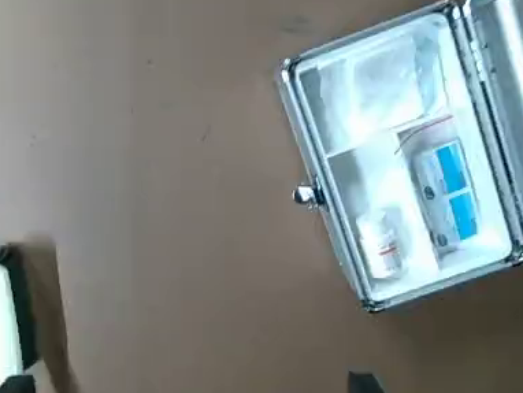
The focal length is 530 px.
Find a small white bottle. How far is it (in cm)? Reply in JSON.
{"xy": [378, 238], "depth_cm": 50.0}
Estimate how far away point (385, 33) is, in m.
0.459
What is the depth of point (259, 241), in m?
0.611
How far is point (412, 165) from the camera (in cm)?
49.8
